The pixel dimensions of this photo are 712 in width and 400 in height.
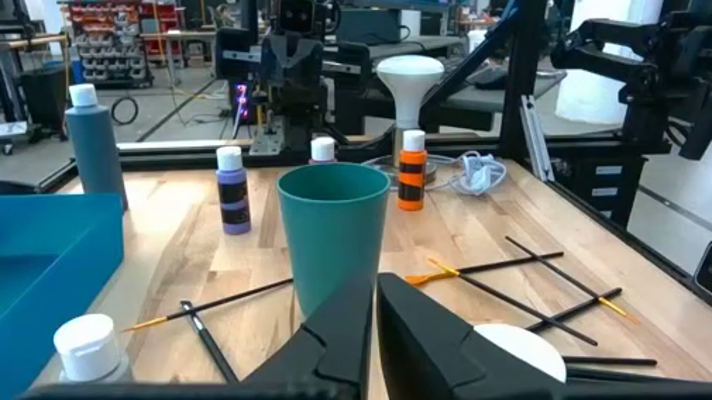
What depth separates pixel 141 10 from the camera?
159.00 inches

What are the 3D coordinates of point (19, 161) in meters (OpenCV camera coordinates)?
(-2.357, -0.272, 3.042)

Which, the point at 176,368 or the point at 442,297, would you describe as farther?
the point at 442,297

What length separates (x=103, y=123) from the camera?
1.666ft

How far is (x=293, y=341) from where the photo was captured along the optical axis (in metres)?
0.070

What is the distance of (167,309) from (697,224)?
265.4 centimetres

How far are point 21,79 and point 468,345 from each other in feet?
14.000

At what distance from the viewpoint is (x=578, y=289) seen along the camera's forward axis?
0.437m

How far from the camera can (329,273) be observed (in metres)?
0.330

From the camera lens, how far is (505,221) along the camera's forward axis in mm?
559

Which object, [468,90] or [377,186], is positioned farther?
[468,90]

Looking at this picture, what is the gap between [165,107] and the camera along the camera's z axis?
3792mm

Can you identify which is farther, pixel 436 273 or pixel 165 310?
pixel 436 273

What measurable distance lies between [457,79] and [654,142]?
35.2 cm

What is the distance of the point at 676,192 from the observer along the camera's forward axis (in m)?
2.635

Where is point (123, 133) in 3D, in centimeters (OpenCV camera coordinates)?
(-171.2, -49.2, 326.2)

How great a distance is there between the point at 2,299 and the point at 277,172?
394 mm

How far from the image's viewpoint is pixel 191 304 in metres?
0.403

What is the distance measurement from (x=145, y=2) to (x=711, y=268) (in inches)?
182.19

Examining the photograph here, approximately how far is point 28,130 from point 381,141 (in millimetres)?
3624

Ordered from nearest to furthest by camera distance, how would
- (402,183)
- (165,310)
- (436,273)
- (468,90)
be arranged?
(165,310)
(436,273)
(402,183)
(468,90)

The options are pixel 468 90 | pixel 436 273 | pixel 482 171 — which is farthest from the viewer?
pixel 468 90

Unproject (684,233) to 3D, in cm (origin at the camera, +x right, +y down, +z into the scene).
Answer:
(156.5, 16.0, 224.6)
